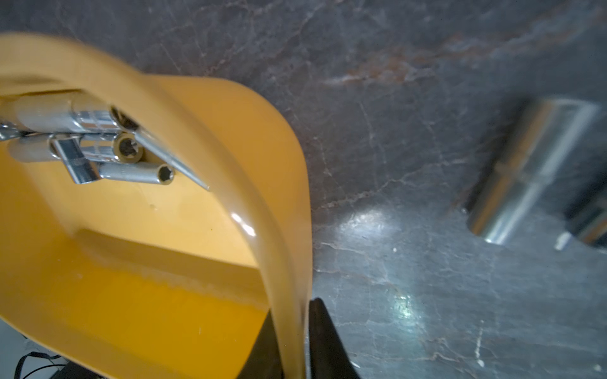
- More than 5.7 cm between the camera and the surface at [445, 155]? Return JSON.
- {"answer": true}
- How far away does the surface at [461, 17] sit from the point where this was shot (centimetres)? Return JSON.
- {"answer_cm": 6.6}
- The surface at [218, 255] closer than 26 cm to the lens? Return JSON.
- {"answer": true}
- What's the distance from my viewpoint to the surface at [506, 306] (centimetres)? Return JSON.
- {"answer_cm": 10.6}
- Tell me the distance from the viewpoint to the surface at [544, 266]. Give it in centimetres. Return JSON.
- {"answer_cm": 9.2}
